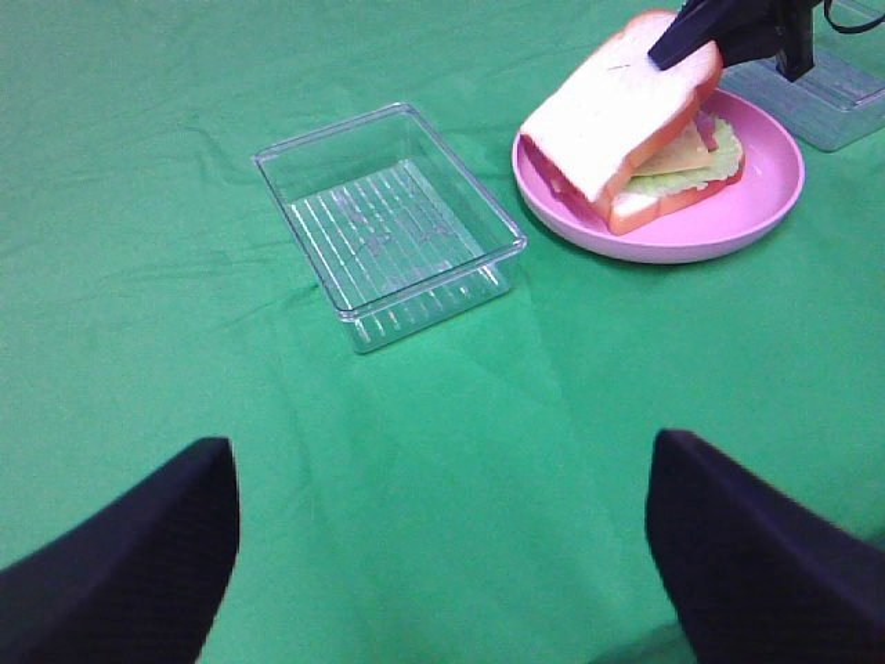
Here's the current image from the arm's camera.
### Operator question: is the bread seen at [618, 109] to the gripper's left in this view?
no

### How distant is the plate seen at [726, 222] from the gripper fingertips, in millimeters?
442 mm

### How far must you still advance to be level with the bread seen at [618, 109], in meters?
0.396 m

